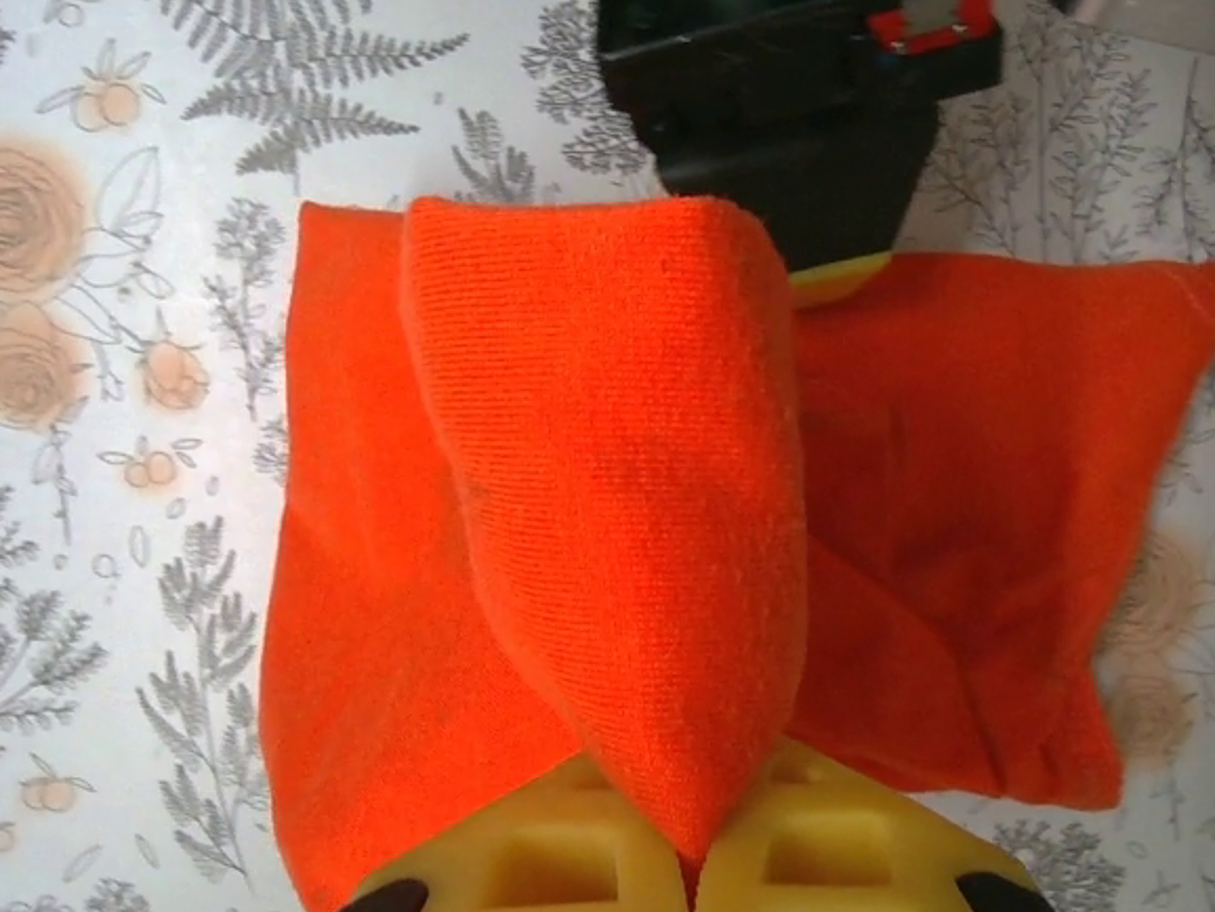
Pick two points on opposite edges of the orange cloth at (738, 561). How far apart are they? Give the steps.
Physical span ≈ 24.2 cm
Opposite edges: (278, 561), (1129, 561)
Span in pixels = 1129 - 278 = 851 px
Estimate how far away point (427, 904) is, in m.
0.061
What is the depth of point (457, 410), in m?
0.076
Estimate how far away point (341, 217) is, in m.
0.218
